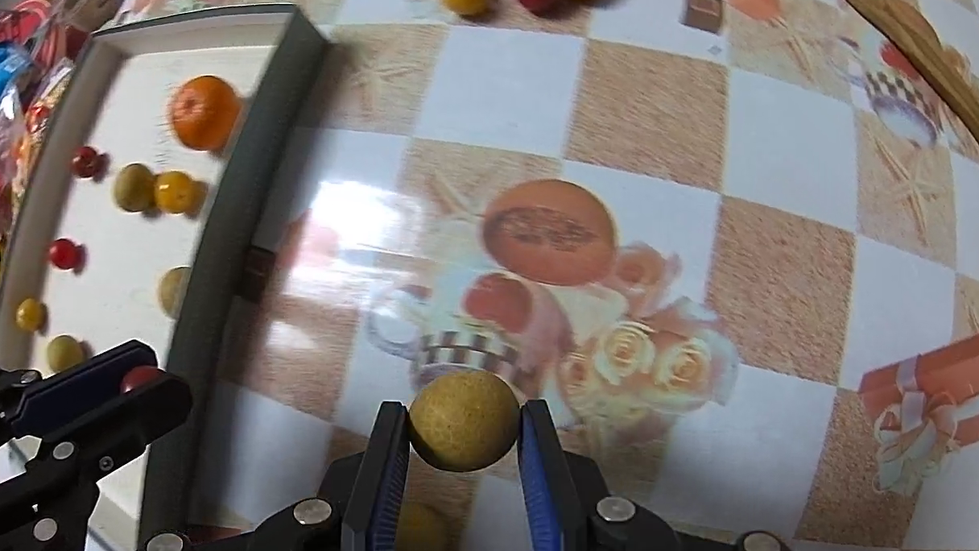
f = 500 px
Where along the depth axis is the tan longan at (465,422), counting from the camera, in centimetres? approximately 10.8 centimetres
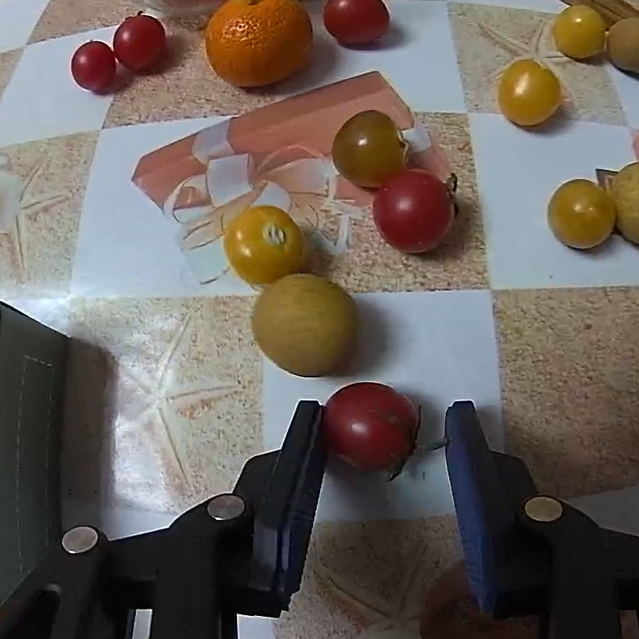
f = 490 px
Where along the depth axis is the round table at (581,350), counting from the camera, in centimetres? approximately 13.9 centimetres
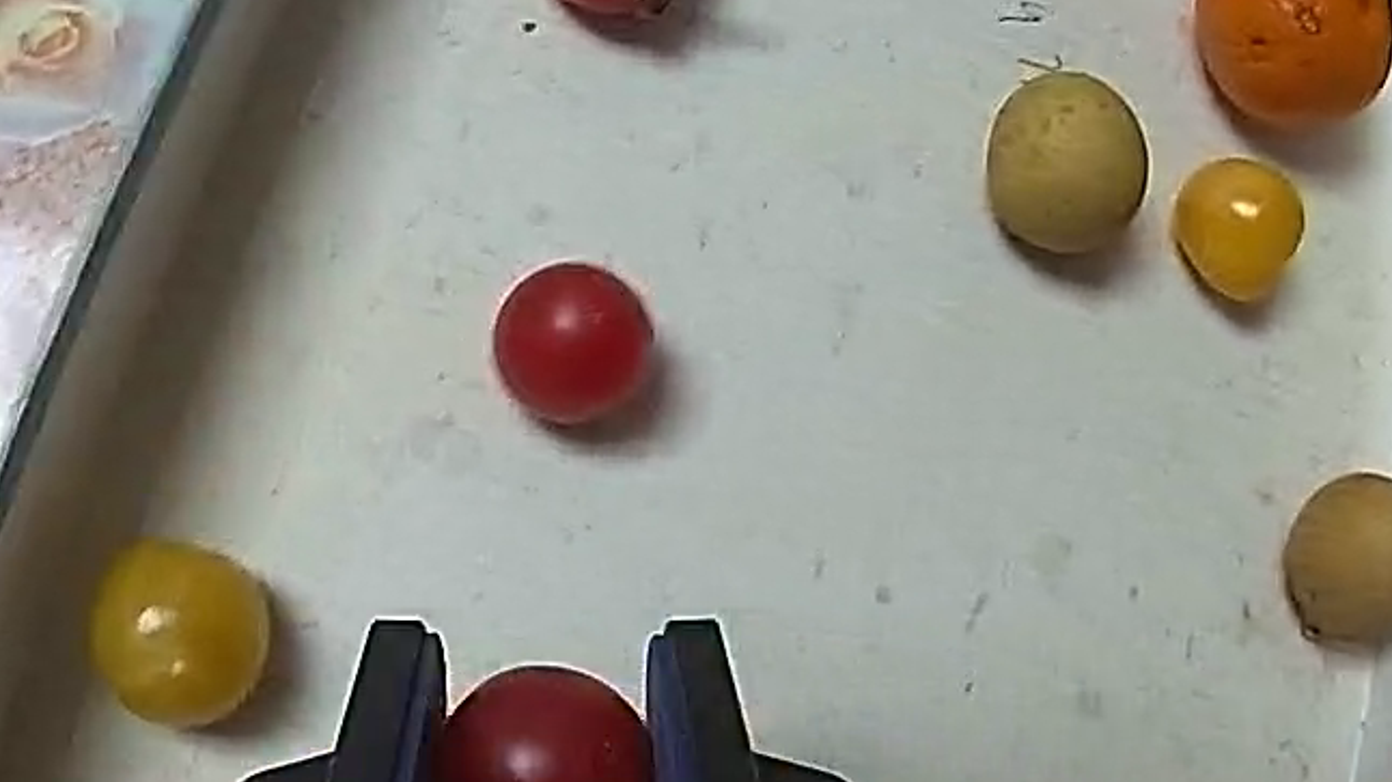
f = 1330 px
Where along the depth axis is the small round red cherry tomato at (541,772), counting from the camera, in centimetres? approximately 11.3 centimetres
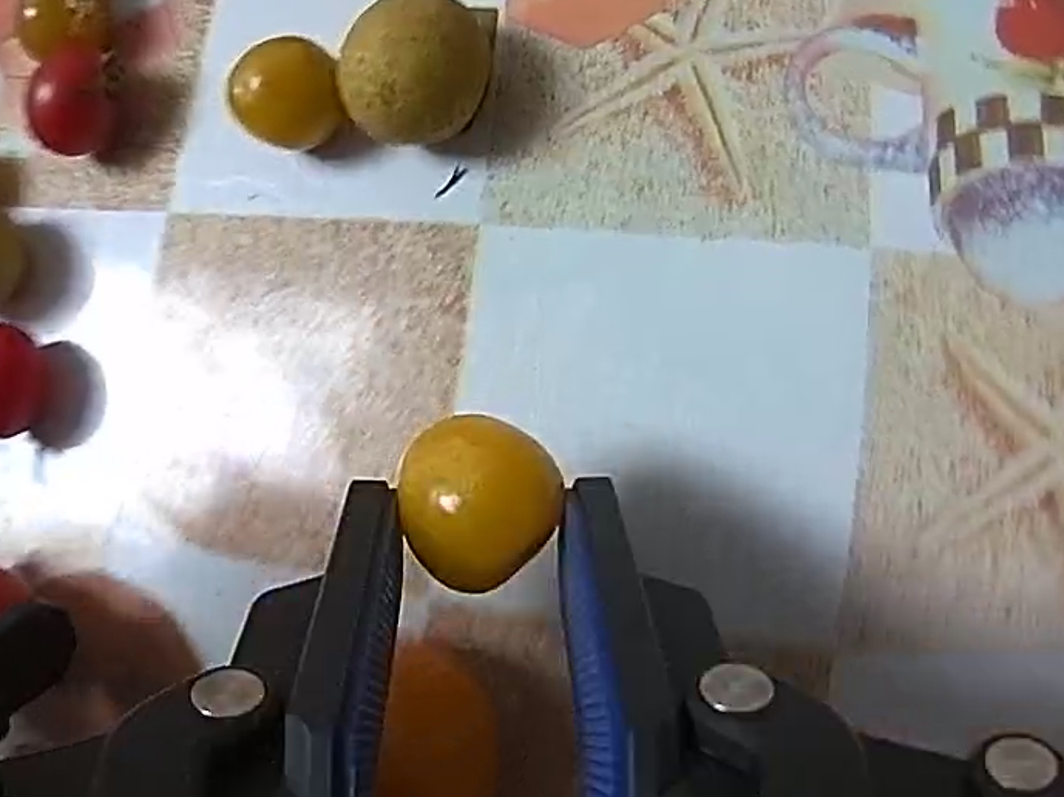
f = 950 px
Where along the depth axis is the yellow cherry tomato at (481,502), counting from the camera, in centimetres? approximately 11.3 centimetres
